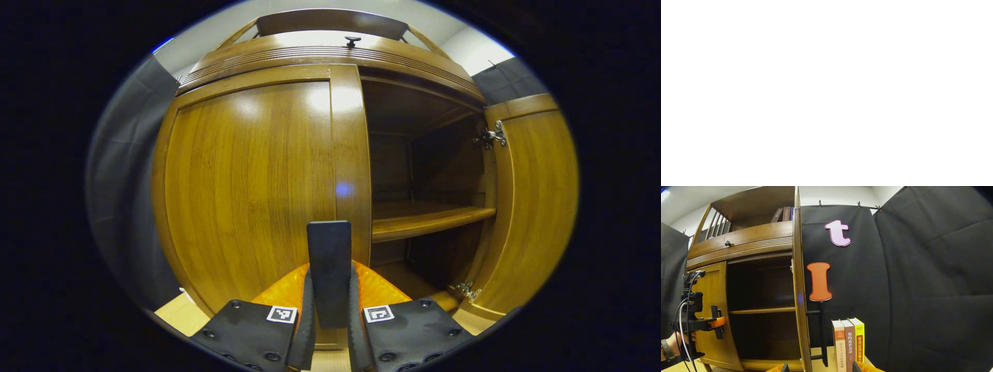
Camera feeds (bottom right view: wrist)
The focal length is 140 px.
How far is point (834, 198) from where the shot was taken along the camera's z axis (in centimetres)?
129.1

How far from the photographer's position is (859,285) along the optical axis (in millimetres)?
1066

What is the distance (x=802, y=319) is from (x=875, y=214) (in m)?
1.433

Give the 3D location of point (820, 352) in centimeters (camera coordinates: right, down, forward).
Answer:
(-4.3, 55.9, 81.9)

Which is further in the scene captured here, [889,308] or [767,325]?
[889,308]

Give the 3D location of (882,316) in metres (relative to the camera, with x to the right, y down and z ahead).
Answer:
(0.448, 0.328, 1.019)

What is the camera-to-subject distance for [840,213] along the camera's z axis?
119.7cm

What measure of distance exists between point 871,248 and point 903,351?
3.236 feet

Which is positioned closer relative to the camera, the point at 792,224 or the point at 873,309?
the point at 792,224

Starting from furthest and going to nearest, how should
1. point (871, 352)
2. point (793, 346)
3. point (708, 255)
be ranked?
point (871, 352) > point (793, 346) > point (708, 255)

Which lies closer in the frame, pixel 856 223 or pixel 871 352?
pixel 871 352

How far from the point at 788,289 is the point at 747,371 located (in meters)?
0.599

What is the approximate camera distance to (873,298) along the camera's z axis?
3.438 ft

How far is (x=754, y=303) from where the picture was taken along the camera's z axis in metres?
0.775

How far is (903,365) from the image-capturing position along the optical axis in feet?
2.520

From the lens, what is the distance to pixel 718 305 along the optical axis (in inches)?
17.24

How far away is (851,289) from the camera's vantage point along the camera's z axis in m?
1.058

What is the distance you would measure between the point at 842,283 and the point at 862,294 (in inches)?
7.43

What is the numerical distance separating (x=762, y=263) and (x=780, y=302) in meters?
0.300

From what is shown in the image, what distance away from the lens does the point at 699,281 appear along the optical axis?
17.21 inches

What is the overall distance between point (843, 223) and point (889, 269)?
60.1 cm

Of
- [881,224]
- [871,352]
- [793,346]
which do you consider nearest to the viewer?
[793,346]

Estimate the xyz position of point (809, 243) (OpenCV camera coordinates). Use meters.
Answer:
(-0.136, -0.334, 1.109)
